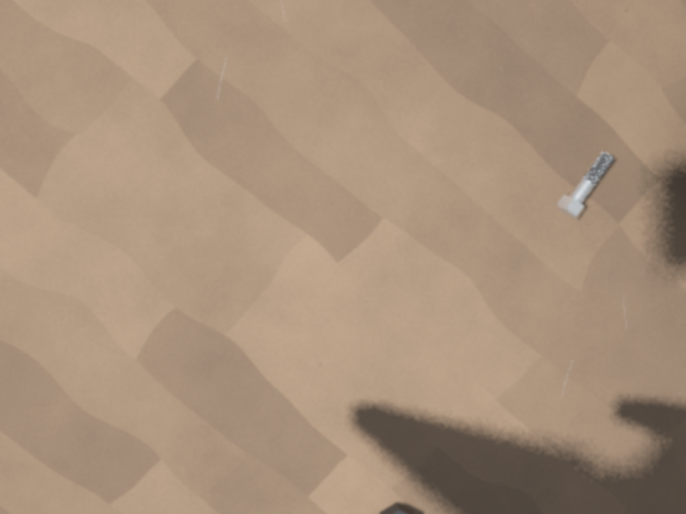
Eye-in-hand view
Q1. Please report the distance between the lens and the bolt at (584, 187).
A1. 0.243 m.

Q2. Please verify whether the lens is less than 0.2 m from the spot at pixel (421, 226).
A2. Nope.

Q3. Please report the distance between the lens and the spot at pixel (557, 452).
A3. 0.259 m.

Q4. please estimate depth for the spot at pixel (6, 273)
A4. 0.235 m.

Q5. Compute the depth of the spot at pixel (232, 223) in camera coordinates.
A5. 0.240 m.

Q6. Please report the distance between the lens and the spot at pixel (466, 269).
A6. 0.249 m.

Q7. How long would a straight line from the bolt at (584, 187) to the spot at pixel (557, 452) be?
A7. 0.097 m.

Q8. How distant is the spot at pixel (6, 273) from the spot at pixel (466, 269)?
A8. 0.158 m.

